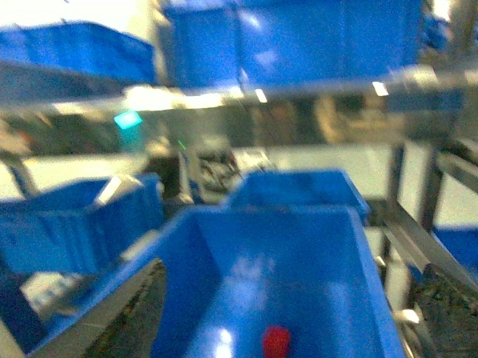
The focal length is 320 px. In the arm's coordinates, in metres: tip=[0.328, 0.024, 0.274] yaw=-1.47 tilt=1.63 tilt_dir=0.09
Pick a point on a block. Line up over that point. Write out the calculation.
Block: at (276, 345)
Spot straight below the gripper: below the picture
Gap right in the picture ≈ -0.023 m
Gap up in the picture ≈ 0.257 m
Picture right, in the arm's axes = (cos(yaw), sin(yaw)) = (cos(-1.47), sin(-1.47)) = (0.101, -0.995)
Picture up, in the arm's axes = (-sin(yaw), cos(yaw)) = (0.995, 0.101)
Move = gap right * picture right + gap up * picture up = -0.023 * (0.101, -0.995) + 0.257 * (0.995, 0.101) = (0.253, 0.049) m
Target = tip + move = (0.328, 0.024) + (0.253, 0.049) = (0.581, 0.073) m
Distance to move = sqrt(0.253^2 + 0.049^2) = 0.258 m
Lined up already (within 0.02 m)? 0.258 >= 0.02, so no
